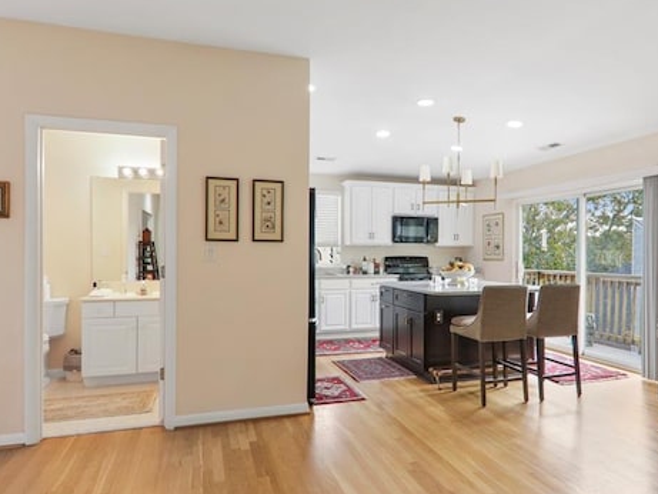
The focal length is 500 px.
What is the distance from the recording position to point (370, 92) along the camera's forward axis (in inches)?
160

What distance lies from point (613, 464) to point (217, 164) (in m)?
3.08

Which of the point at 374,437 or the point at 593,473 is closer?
the point at 593,473

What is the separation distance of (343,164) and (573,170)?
9.86 ft

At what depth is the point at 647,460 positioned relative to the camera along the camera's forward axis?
2.69 metres

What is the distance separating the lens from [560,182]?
597 centimetres

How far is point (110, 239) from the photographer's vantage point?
4981mm

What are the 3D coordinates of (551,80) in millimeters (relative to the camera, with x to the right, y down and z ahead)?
(1668, -1242, 3624)

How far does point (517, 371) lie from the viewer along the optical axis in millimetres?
4579

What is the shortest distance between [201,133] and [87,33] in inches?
34.4

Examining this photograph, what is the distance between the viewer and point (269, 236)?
3.56m

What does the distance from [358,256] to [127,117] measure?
4.89m

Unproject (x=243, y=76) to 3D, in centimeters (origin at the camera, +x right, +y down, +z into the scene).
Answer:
(-58, -117, 352)

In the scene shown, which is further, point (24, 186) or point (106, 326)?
point (106, 326)

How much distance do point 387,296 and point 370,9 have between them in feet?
11.0

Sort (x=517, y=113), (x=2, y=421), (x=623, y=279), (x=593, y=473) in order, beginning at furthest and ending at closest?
(x=623, y=279)
(x=517, y=113)
(x=2, y=421)
(x=593, y=473)

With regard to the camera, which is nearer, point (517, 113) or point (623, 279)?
point (517, 113)

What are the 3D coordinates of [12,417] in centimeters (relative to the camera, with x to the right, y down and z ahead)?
(-191, 104, 316)

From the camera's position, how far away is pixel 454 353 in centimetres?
421

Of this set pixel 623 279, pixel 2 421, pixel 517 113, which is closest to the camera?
pixel 2 421

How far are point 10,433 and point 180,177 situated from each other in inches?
73.3

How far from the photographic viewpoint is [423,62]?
3.41m

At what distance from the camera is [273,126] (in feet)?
11.8
